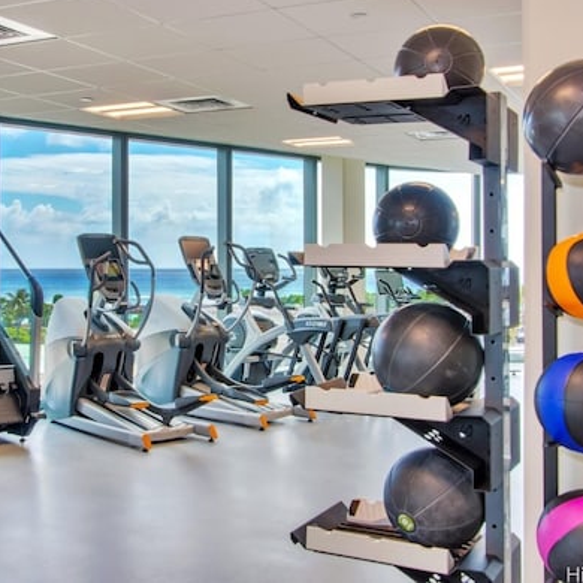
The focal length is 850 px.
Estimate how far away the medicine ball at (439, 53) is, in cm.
289.6
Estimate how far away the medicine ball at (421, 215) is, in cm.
284.4
